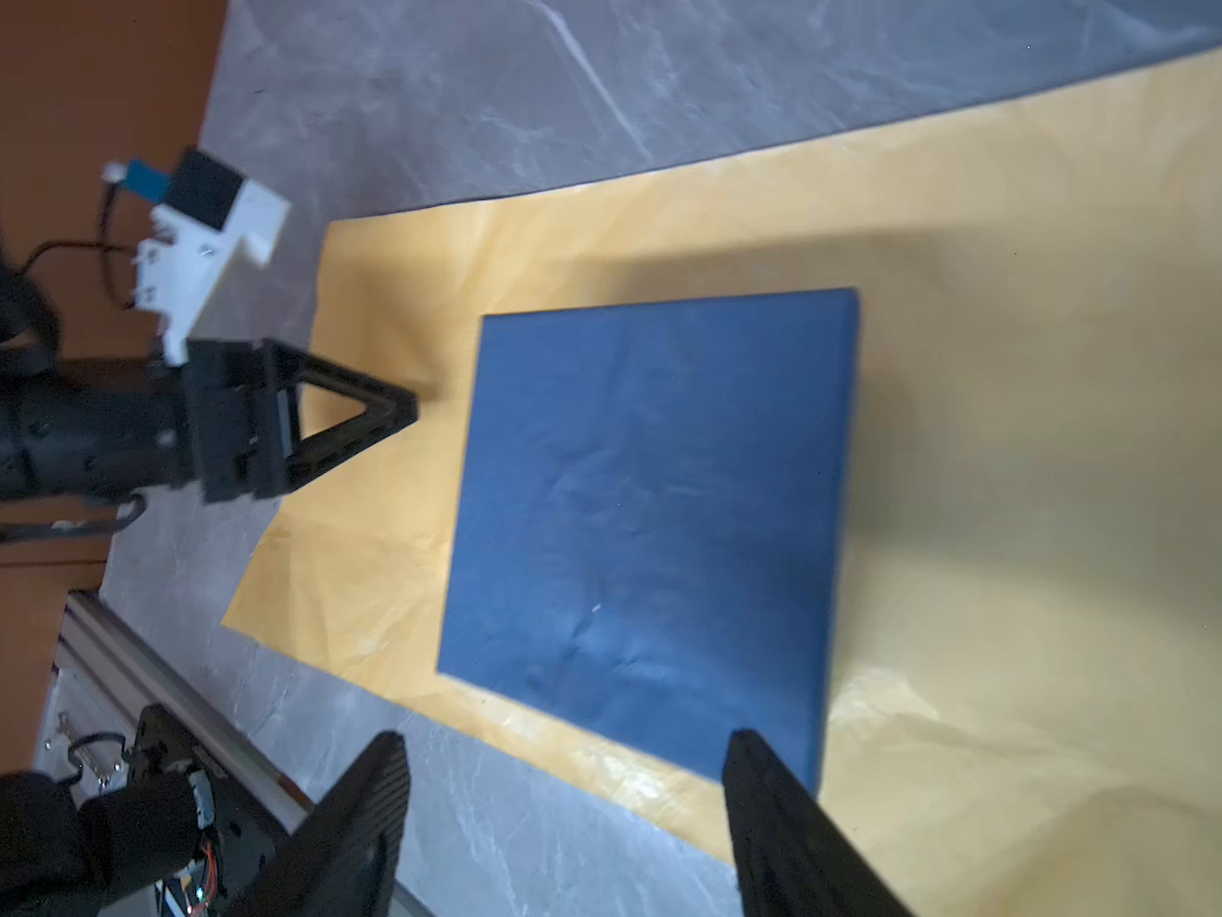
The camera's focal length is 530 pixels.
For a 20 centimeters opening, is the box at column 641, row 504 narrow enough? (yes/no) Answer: yes
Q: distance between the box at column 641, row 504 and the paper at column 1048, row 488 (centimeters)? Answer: 13.7
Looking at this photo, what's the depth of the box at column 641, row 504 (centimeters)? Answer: 17.2
